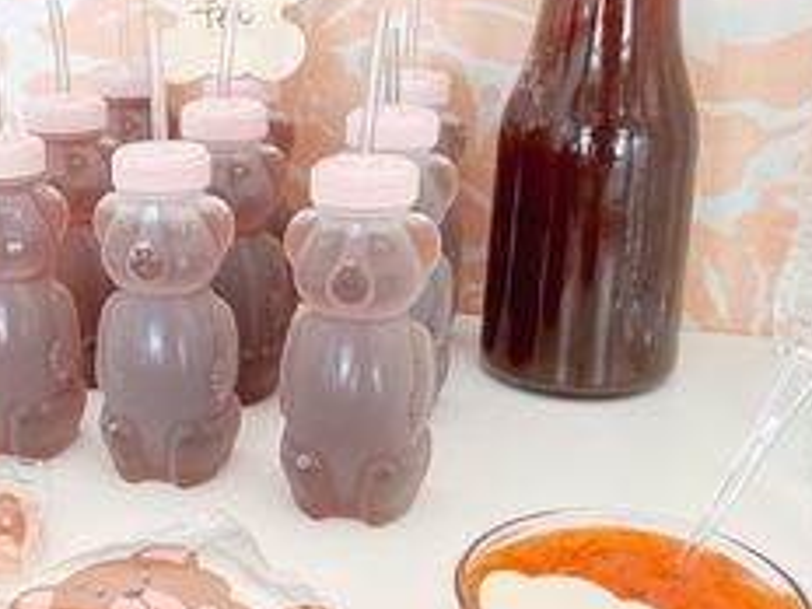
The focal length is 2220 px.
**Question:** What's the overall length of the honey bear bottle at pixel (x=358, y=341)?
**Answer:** 13.4 cm

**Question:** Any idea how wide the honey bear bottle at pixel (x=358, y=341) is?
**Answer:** 5.3 cm

